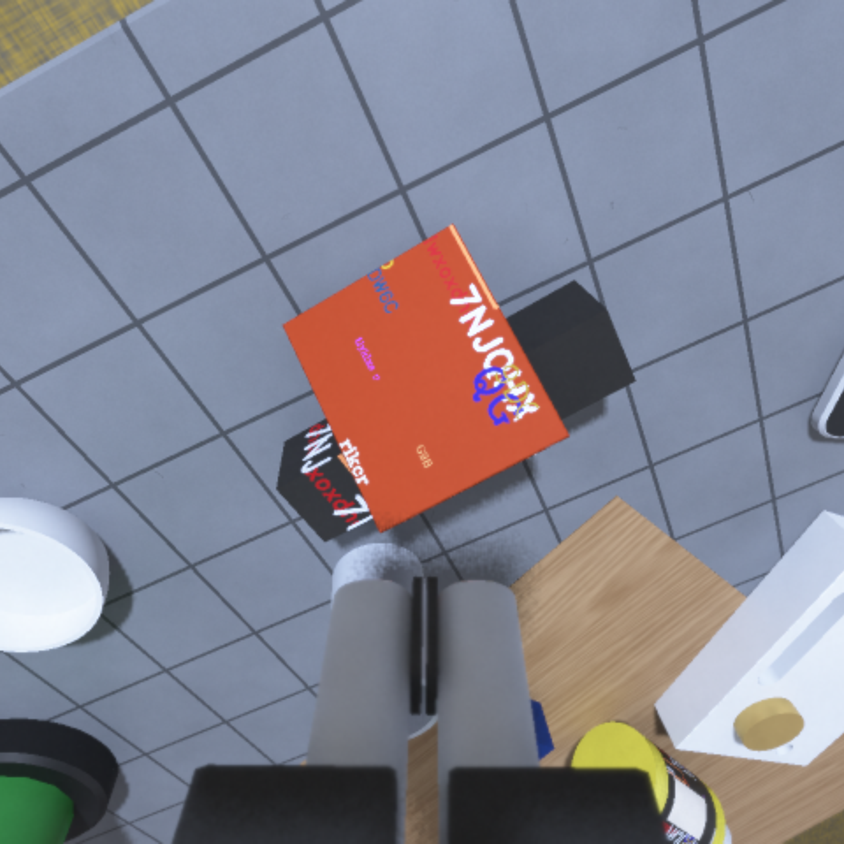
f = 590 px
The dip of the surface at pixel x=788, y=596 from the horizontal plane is 90°.
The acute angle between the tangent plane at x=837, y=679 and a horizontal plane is 0°.
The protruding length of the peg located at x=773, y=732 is 9mm.
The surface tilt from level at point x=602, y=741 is 90°.
